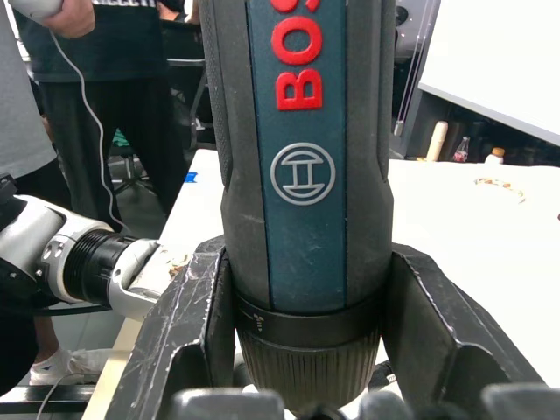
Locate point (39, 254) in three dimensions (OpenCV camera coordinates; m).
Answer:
(-0.179, 0.036, 0.254)

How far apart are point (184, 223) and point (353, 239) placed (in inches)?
16.74

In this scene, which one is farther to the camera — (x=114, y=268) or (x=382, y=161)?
(x=114, y=268)

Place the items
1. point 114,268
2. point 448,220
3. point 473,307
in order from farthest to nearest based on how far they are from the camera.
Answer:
point 448,220 → point 114,268 → point 473,307

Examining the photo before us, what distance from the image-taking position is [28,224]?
0.254 metres

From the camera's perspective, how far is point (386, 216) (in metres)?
0.069

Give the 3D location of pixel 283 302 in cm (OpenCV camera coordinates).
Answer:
(0.1, 2.0, 7.1)

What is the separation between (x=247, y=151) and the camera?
0.063 metres

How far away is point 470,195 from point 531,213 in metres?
0.098

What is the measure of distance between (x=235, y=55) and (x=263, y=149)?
0.056 ft

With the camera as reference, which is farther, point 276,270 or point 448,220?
point 448,220

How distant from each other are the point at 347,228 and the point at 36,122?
833 mm

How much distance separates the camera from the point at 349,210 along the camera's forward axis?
65mm

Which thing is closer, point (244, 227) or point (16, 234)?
point (244, 227)

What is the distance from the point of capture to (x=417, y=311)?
0.066 metres

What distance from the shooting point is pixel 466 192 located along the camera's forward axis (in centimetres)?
62.7

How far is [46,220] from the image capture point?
0.261 metres

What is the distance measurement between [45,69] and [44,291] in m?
0.822

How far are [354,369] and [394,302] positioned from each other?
0.019 meters

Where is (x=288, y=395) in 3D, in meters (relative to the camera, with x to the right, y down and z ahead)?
(0.002, 0.046, 0.082)

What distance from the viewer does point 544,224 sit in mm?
548

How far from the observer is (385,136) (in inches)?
2.62

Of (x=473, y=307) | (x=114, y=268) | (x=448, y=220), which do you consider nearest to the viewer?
(x=473, y=307)
